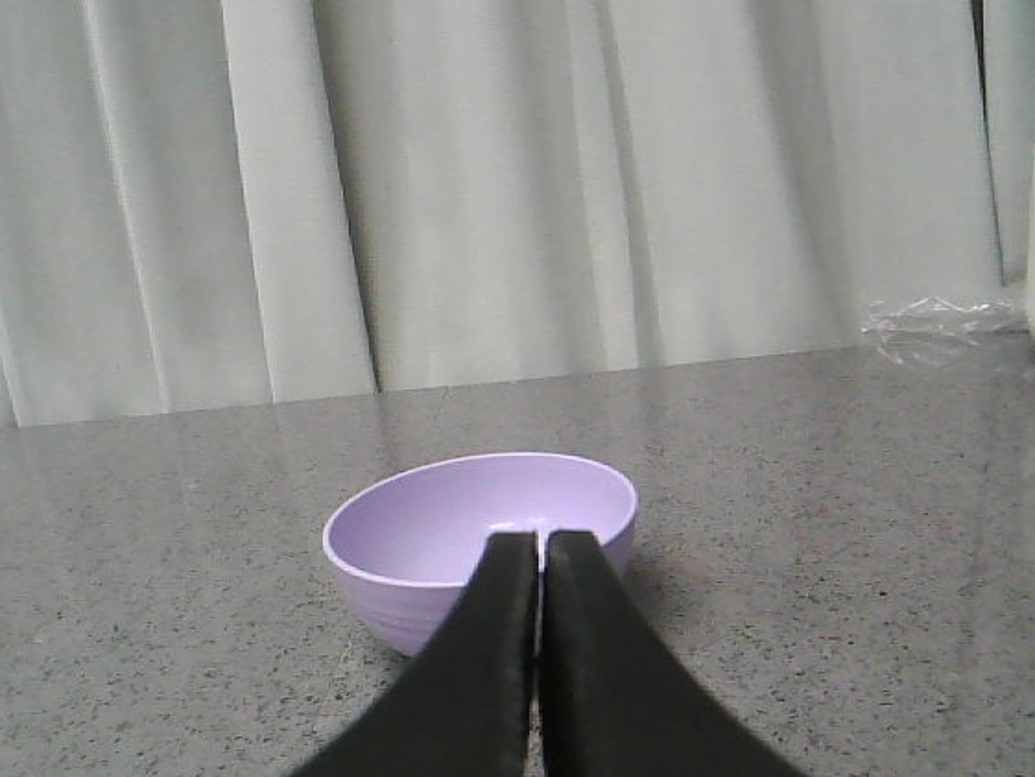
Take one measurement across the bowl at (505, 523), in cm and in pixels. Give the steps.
Real size ~ 13.2 cm
Edge pixels: (343, 589), (623, 476)
Apparent size = sqrt((623 - 343)**2 + (589 - 476)**2) = 302 px
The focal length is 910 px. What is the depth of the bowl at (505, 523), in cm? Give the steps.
Depth = focal length * real size / apparent size = 910 * 13.2 / 302 = 39.8 cm
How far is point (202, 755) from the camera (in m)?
0.344
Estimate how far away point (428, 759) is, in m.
0.068
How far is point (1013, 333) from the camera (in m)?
0.796
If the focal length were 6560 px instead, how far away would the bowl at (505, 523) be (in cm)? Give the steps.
Depth = focal length * real size / apparent size = 6560 * 13.2 / 302 = 286.7 cm
